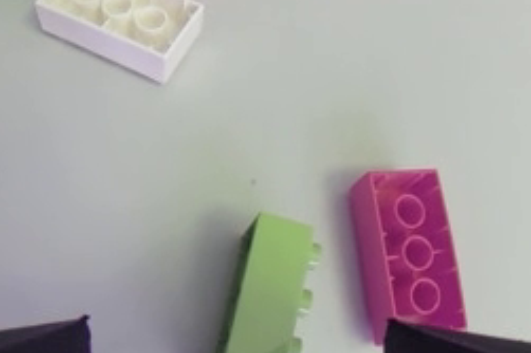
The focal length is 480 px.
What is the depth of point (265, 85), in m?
0.20
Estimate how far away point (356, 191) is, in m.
0.18
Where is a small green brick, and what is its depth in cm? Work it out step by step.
Pixel: (259, 345)
Edge pixels: (227, 309), (295, 325)
Span in pixels = √((295 - 227)² + (325 - 309)²) = 70 px
Real span ≈ 2.1 cm
Distance from the camera = focal length × real span / span in pixels = 480 × 2.1 / 70 = 14.4 cm
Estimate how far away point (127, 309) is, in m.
0.16
